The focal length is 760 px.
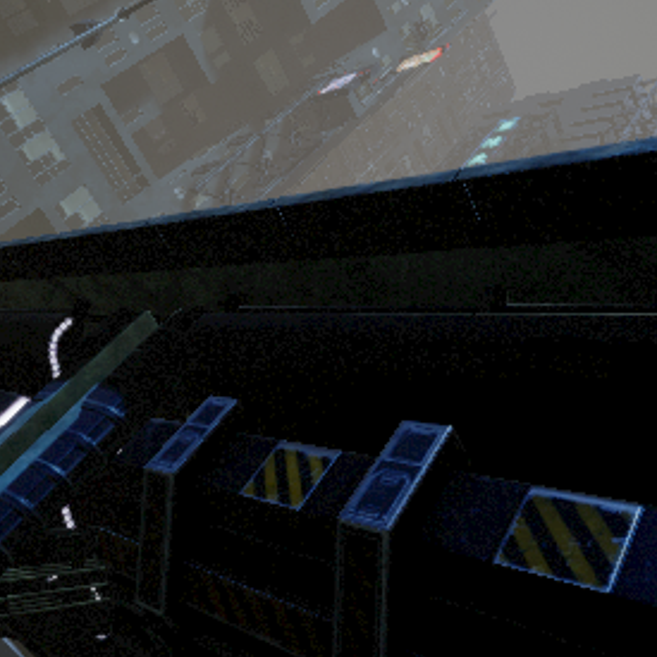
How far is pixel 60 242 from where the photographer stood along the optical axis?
20.2ft

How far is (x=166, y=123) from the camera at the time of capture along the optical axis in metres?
42.7

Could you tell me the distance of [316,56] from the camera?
1776 inches

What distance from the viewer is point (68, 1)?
33462mm

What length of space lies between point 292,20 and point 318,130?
656 centimetres

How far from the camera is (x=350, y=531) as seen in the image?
2.98 meters

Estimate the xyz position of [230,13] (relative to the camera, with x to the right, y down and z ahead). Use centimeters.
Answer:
(-548, -1764, 4039)

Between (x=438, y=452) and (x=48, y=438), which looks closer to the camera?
(x=438, y=452)

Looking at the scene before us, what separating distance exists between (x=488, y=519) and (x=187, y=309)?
133 inches

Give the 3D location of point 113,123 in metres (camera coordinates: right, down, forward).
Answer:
(-10.37, -9.98, 35.28)

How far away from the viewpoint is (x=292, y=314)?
4290 millimetres

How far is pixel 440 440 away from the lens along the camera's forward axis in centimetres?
311

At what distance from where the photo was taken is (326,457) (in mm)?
3561

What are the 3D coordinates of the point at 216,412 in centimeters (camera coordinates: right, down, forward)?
(-60, 41, 406)

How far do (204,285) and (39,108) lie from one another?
1232 inches

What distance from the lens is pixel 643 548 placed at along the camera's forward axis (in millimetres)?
2504

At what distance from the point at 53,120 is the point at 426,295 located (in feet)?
109

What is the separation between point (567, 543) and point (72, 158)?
34707 mm

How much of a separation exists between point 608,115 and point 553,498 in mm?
73804
